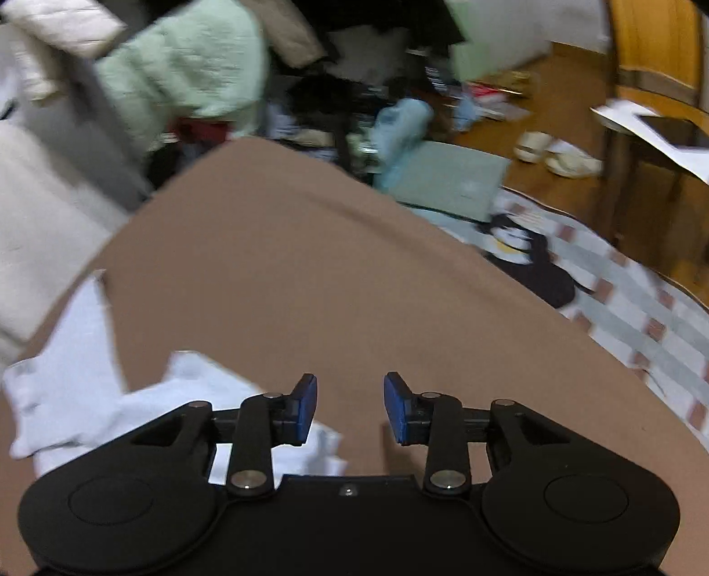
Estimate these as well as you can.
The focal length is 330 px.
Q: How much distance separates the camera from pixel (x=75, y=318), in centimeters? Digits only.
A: 45.9
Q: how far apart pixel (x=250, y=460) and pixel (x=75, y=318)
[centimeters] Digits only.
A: 62.2
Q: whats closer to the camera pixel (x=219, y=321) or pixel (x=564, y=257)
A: pixel (x=219, y=321)
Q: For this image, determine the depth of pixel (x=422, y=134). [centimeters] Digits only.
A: 117.2
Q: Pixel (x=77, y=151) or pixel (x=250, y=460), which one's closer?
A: pixel (x=250, y=460)
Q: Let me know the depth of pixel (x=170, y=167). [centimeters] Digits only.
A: 93.2
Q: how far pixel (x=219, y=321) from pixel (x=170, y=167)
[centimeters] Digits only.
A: 85.9
